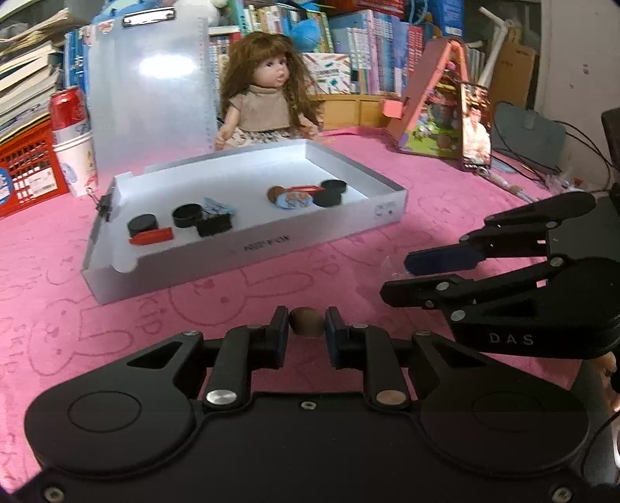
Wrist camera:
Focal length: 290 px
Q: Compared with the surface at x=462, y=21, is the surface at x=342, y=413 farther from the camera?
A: no
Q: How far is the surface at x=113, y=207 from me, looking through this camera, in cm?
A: 28.7
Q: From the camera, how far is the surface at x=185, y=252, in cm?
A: 19.6
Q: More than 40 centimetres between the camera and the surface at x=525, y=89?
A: yes
